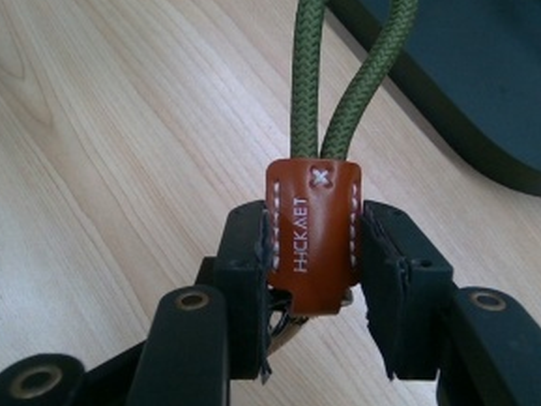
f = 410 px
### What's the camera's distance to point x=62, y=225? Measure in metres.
0.230 m.

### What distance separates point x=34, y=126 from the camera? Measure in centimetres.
24.7 cm.

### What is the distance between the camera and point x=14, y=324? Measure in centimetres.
21.7 cm.

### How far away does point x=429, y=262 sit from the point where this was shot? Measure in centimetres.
7.5 cm.

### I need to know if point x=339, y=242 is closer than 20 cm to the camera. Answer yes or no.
Yes.

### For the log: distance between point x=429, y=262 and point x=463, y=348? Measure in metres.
0.017 m.

